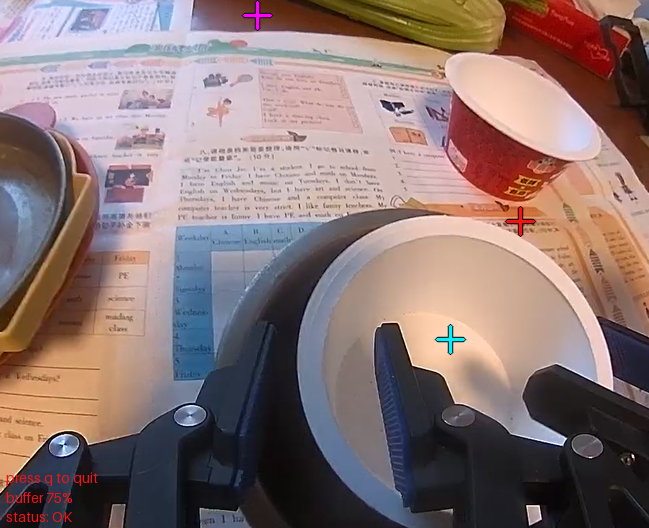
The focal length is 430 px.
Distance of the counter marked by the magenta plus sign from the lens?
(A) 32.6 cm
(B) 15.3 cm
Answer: A
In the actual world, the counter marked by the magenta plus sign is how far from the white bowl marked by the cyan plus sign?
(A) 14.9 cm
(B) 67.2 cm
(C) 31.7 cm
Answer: C
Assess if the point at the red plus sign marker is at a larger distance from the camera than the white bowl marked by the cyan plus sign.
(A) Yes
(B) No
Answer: A
